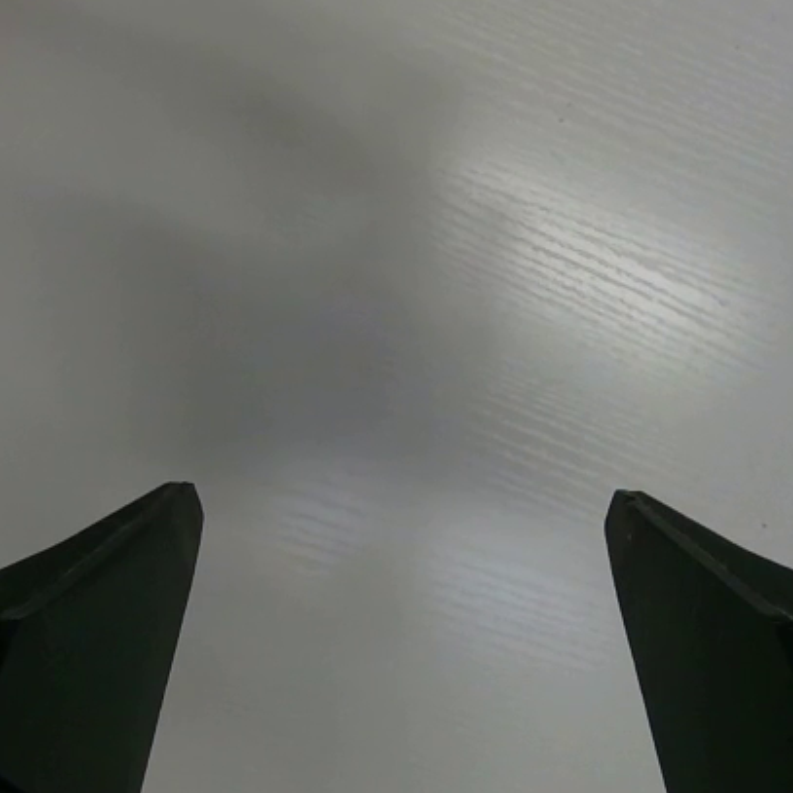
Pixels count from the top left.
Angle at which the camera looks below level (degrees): 75°
